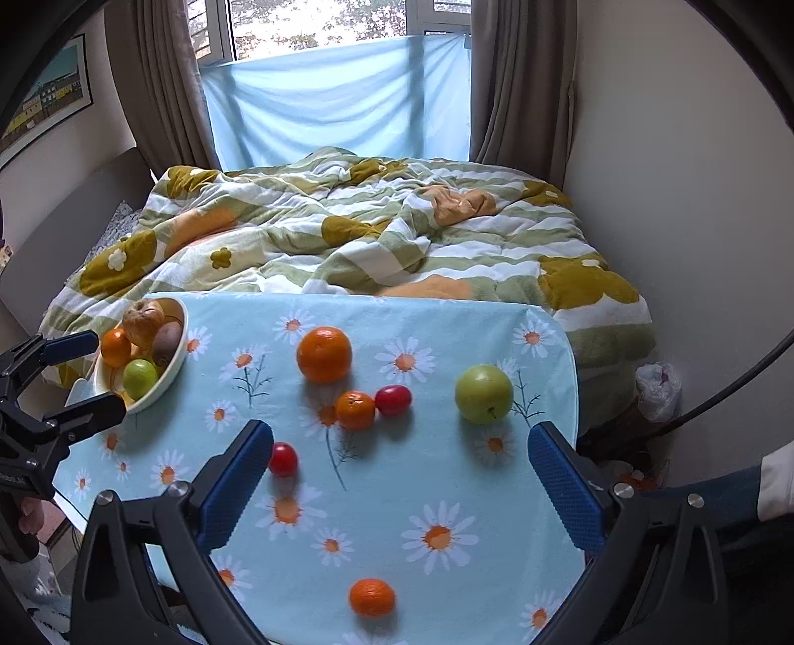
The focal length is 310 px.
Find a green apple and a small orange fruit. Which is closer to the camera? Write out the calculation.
Green apple: at (484, 388), depth ≈ 25.0 cm
Small orange fruit: at (323, 354), depth ≈ 28.3 cm
Comparison: 25.0 < 28.3
Closer to the camera: green apple
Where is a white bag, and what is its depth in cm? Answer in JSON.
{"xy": [657, 379], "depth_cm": 55.4}
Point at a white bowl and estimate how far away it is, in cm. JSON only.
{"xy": [174, 307], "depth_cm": 35.9}
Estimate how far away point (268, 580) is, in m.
0.185
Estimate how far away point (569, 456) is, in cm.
8.1
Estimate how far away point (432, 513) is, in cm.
22.8
